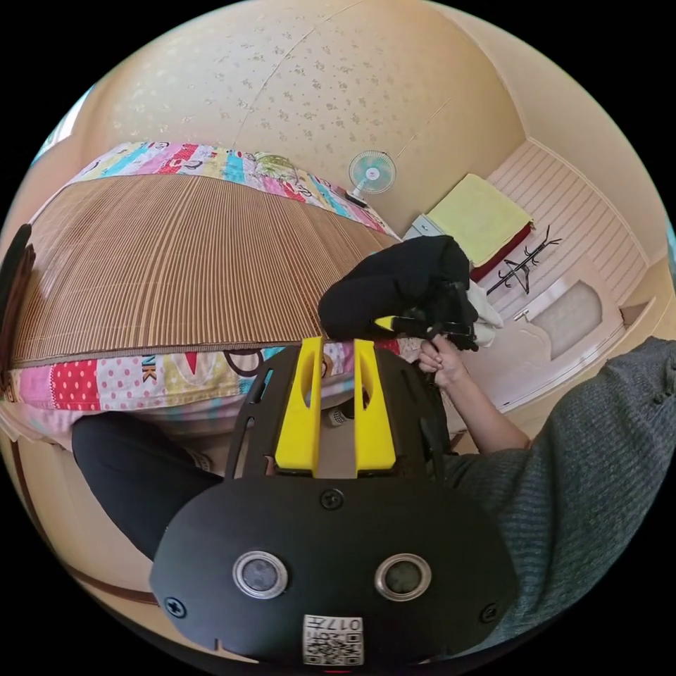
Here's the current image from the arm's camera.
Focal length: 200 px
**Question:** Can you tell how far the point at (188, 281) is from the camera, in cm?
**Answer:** around 33.7 centimeters

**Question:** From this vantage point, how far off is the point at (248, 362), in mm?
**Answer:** around 340 millimeters

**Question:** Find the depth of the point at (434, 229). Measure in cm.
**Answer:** around 196.7 centimeters

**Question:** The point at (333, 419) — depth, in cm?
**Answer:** around 107.0 centimeters

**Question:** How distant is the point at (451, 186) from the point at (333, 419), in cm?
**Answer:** around 273.8 centimeters

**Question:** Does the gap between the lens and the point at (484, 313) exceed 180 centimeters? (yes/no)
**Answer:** no

